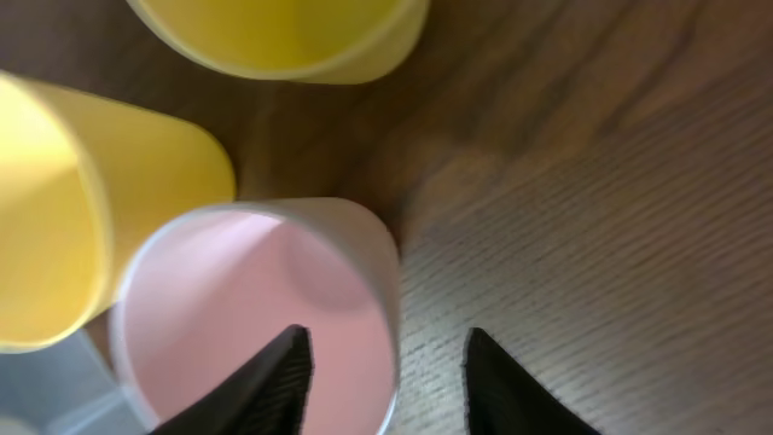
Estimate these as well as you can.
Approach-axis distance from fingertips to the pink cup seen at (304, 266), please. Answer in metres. 0.076 metres.
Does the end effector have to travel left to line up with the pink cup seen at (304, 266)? Yes.
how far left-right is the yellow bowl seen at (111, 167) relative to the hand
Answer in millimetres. Left: 70 millimetres.
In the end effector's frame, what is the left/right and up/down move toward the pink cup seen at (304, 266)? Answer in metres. Left: 0.035 metres and down: 0.021 metres.
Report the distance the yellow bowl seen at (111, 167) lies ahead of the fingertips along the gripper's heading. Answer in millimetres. 25 millimetres.
